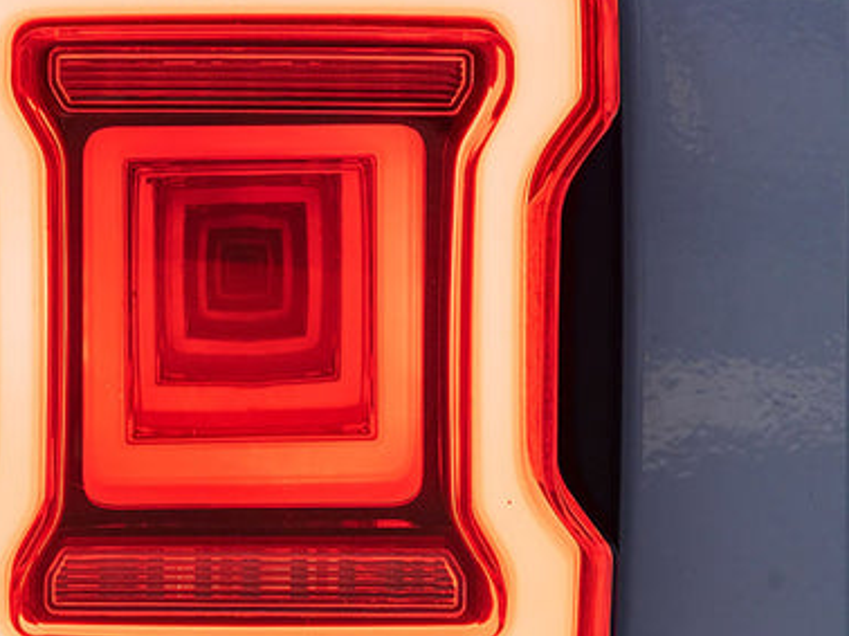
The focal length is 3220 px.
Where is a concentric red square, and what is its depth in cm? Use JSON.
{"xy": [252, 313], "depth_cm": 83.8}
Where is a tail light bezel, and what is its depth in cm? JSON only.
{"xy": [562, 153], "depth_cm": 83.2}
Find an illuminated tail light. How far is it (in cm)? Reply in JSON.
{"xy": [252, 324], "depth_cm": 83.8}
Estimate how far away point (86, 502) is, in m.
0.846
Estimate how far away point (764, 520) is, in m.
0.855
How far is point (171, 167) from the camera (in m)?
0.832
